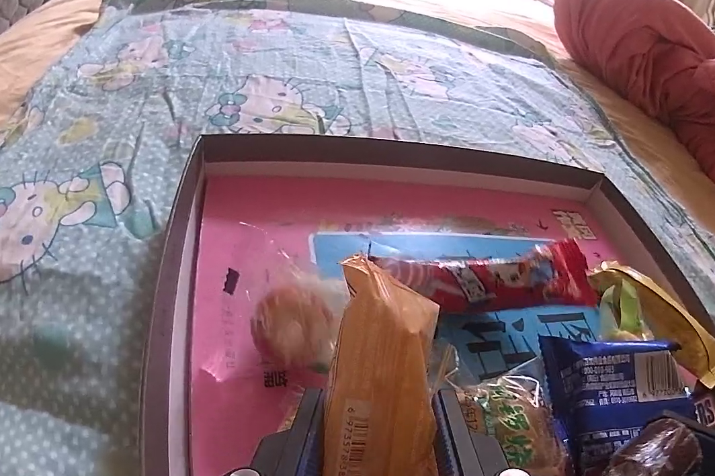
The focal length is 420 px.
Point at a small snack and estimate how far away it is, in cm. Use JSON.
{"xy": [700, 354], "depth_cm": 17.4}
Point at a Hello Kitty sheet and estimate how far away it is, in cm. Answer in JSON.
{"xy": [39, 332], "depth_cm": 13.5}
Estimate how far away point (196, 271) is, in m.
0.18
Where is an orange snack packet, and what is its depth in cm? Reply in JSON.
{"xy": [379, 417], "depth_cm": 10.4}
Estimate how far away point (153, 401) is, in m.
0.12
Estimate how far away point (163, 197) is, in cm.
21.1
